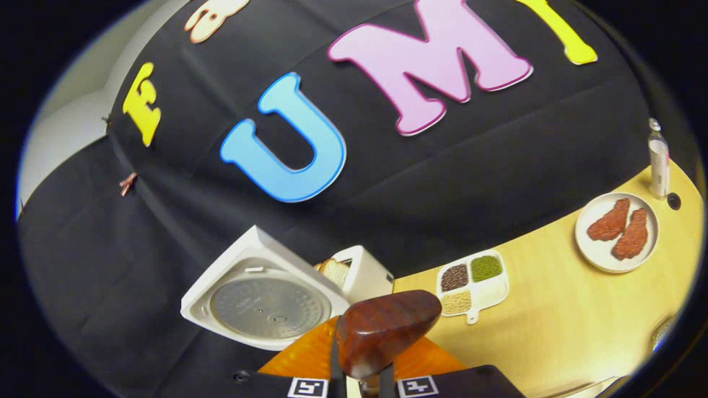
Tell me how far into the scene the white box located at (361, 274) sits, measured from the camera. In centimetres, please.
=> The camera is 48.0 cm from the white box located at (361, 274).
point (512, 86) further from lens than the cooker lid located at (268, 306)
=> Yes
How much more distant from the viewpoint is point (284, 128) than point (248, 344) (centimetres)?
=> 18.4 cm.
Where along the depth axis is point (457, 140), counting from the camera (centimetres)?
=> About 44.8 cm.
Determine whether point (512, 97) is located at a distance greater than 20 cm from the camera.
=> Yes
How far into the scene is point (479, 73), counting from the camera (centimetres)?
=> It's about 35.6 cm away.
